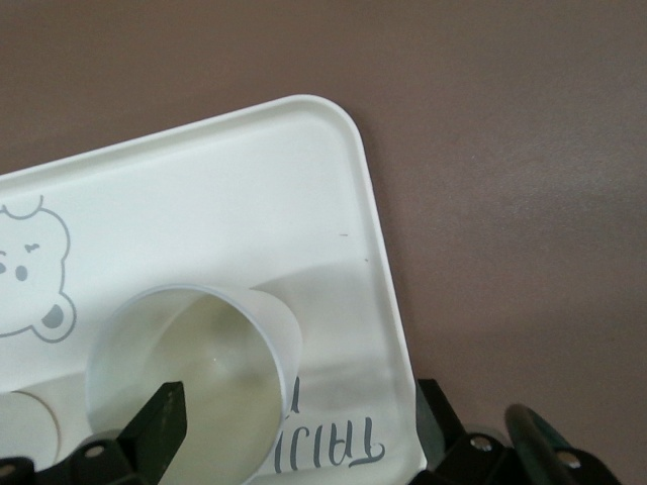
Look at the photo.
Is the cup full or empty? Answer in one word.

Empty

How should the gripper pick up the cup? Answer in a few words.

Grip it gently by its wall.

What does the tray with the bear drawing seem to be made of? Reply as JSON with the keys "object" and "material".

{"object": "tray", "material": "plastic"}

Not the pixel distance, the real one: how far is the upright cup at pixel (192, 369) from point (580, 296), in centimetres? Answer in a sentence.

It's about 20.7 cm.

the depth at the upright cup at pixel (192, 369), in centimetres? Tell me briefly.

Around 20.9 cm.

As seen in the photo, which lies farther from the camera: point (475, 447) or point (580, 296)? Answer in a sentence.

I'd go with point (580, 296).

